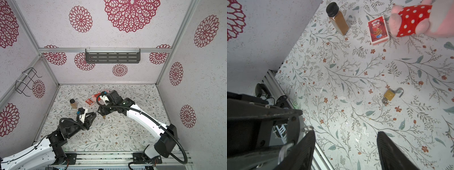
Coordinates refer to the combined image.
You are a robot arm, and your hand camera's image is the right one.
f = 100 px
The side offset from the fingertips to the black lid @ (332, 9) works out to 4.1 cm to the left.
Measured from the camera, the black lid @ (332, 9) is 31.5 cm away.
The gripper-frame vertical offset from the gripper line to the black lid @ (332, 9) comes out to 14.8 cm up.
